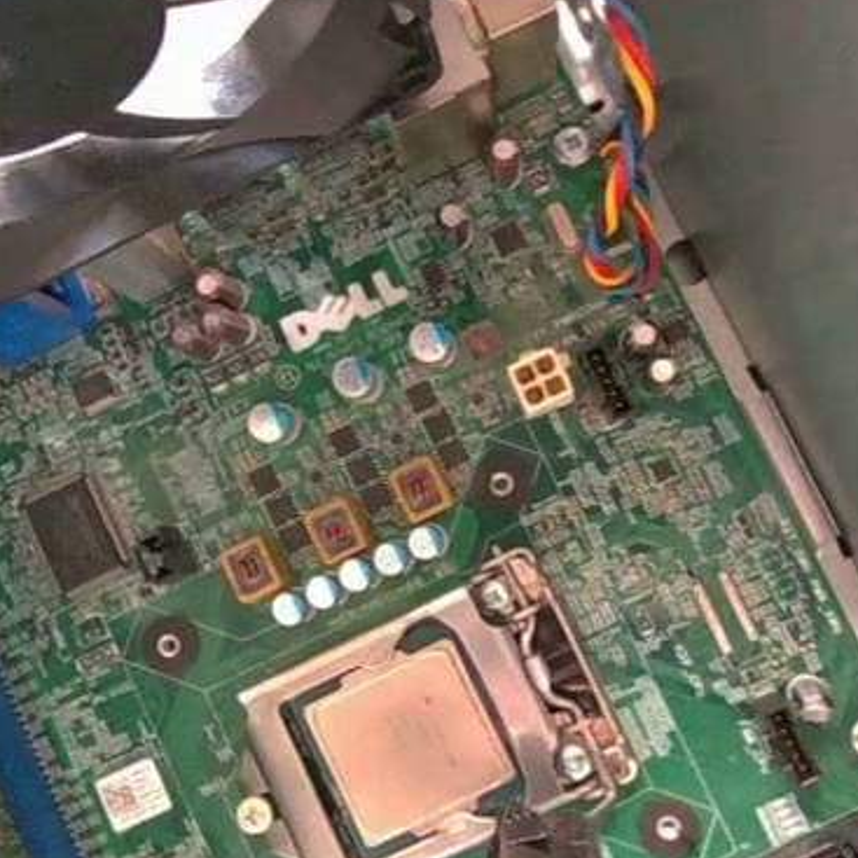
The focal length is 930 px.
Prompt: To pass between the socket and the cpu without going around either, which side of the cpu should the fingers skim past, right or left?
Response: right

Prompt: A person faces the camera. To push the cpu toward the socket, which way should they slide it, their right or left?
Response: left

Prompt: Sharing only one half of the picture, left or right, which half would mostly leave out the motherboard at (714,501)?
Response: left

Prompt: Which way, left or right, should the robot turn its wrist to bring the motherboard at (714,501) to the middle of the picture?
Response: right

